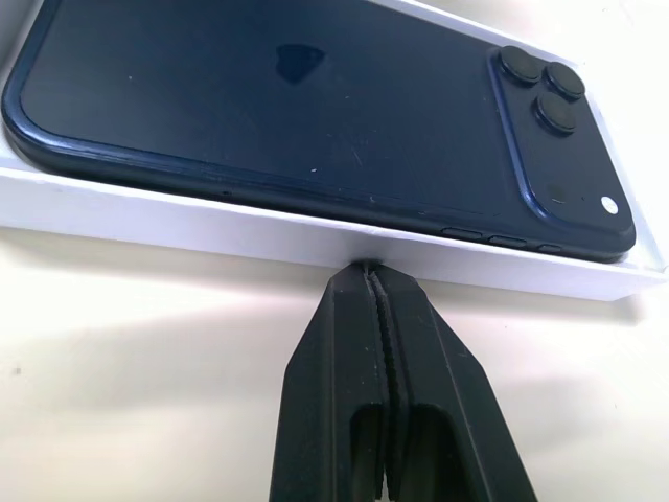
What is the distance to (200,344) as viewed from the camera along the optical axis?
0.294 ft

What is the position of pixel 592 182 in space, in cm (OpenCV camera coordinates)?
(7.9, -2.1, 12.2)

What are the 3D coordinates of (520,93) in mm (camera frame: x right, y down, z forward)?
(62, -51, 132)

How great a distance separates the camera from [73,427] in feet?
0.254

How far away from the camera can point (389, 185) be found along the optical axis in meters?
0.092

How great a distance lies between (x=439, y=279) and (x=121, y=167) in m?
0.080

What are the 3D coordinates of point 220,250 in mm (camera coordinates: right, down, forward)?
(-25, 0, 96)

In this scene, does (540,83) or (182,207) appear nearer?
(182,207)

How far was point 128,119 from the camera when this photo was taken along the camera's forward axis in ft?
0.259

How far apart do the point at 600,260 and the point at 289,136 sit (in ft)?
0.305

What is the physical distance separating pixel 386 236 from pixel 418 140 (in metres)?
0.032

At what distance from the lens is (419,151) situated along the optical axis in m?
0.102

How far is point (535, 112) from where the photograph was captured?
129 millimetres

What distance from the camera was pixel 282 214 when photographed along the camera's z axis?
0.272ft

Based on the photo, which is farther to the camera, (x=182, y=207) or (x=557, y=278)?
(x=557, y=278)

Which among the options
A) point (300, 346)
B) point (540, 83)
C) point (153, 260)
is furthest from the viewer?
point (540, 83)

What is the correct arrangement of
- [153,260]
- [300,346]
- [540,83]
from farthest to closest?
[540,83], [153,260], [300,346]

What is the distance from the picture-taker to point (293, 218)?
84 millimetres

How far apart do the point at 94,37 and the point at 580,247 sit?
0.413 ft

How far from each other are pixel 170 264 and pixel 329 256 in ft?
0.120

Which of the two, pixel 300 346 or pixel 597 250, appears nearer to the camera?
pixel 300 346

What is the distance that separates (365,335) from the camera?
2.59 inches

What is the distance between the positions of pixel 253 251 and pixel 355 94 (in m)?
0.047
